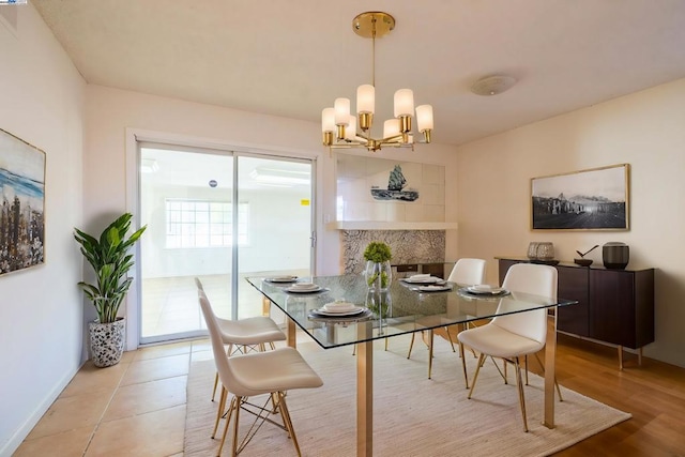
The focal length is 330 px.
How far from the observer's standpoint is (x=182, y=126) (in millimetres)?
3322

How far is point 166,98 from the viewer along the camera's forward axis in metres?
3.25

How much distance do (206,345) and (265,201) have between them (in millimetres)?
1676

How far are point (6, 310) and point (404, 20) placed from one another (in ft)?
9.00

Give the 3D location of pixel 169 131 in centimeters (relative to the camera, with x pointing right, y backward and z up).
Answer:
(-173, -327, 98)

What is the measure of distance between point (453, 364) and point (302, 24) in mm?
2830

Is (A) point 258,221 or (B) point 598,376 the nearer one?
(B) point 598,376

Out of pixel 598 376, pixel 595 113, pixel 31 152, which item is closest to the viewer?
pixel 31 152

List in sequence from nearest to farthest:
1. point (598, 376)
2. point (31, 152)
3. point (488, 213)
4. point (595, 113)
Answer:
point (31, 152)
point (598, 376)
point (595, 113)
point (488, 213)

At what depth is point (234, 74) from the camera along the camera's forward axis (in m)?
2.75

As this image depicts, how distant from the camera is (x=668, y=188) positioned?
2.81 m

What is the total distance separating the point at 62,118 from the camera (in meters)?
2.43

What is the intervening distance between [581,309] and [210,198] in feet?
12.7

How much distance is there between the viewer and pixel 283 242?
3980 millimetres

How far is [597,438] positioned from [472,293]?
0.99 meters

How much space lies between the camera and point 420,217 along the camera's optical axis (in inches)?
188

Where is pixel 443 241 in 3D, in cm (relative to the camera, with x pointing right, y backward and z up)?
(152, -491, -19)

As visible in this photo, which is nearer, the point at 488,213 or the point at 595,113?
the point at 595,113

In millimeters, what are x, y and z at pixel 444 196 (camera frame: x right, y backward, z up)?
(1554, -4957, 488)

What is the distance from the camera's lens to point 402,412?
2068mm

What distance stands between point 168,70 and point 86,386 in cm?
253

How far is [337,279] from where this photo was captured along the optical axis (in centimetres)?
278

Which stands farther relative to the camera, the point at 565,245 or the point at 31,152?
the point at 565,245
